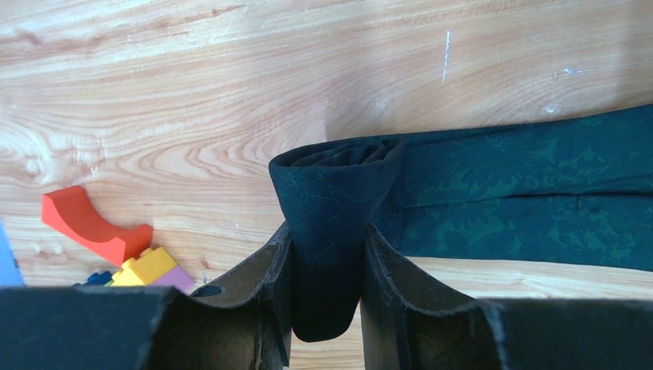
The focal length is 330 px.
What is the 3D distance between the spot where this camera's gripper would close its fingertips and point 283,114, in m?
0.08

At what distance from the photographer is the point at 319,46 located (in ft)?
0.58

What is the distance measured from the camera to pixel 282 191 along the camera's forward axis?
0.11m

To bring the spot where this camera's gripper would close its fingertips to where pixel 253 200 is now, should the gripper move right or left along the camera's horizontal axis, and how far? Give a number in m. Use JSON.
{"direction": "left", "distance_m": 0.050}

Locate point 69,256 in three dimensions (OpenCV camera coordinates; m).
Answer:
(-0.230, 0.060, 0.288)

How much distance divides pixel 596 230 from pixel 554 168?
0.128 feet

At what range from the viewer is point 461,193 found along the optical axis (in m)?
0.17

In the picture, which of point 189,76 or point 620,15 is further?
point 189,76

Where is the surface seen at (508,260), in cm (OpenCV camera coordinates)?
(9.7, 4.0, 18.2)

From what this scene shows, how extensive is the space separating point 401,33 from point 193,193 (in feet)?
0.55

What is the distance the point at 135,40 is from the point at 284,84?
0.343 ft

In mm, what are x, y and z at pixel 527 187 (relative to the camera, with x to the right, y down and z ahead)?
(95, 0, 160)

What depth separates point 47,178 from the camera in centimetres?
26.7

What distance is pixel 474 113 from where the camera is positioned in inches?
6.52

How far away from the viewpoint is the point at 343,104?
183mm

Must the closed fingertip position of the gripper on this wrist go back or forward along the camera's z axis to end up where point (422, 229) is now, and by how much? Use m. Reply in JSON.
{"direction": "forward", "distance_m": 0.033}

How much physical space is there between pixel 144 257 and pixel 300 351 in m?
0.13

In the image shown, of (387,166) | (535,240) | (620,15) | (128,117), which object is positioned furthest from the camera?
(128,117)

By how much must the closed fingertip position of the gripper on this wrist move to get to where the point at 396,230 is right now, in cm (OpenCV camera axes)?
(3.7, 0.6, 3.4)

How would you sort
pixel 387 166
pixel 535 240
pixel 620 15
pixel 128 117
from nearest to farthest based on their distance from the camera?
pixel 387 166, pixel 620 15, pixel 535 240, pixel 128 117

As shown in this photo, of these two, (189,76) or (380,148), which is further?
(189,76)

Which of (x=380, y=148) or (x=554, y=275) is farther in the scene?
(x=554, y=275)

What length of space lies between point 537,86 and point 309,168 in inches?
4.82

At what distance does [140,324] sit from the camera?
3.2cm

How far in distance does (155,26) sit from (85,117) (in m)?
0.09

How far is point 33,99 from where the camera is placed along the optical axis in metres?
0.25

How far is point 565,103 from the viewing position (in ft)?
0.50
